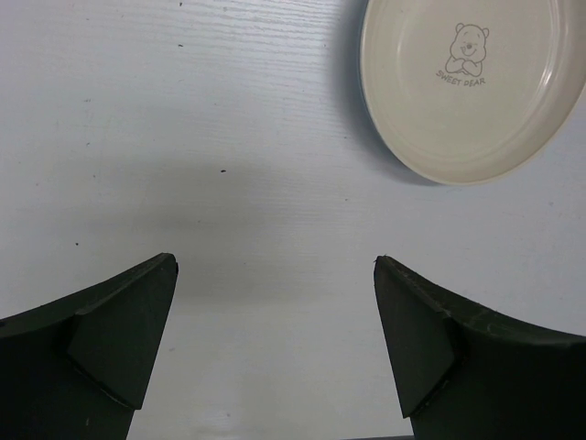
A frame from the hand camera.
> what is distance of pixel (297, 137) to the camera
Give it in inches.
about 12 in
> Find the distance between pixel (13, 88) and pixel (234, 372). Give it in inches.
about 12 in
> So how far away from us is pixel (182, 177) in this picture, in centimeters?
about 29 cm
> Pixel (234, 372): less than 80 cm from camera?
yes
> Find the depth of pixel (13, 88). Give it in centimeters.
about 25 cm
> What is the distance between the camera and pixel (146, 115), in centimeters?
about 27 cm
